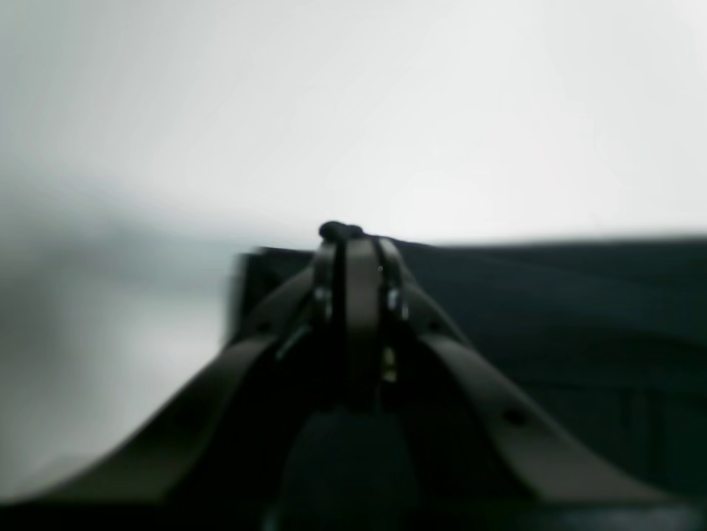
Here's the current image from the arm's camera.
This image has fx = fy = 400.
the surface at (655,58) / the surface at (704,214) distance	0.118m
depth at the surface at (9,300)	0.218m
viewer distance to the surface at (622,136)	0.274m
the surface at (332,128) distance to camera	0.255m
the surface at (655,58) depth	0.288m
